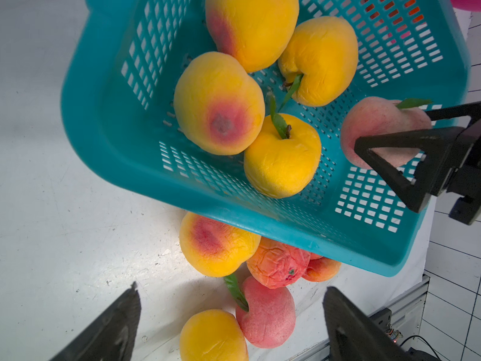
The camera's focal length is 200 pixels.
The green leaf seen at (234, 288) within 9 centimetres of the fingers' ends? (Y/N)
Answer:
N
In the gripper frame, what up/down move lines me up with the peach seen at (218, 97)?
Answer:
up by 7.3 centimetres
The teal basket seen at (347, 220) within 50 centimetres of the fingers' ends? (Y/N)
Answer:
Y
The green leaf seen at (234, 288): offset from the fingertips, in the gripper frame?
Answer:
right by 1.2 centimetres, down by 13.5 centimetres and forward by 10.3 centimetres
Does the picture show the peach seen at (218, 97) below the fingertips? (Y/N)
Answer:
N
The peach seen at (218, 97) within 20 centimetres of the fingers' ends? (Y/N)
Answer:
Y
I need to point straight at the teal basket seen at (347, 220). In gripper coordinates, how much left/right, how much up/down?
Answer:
right by 17.3 centimetres and down by 8.9 centimetres
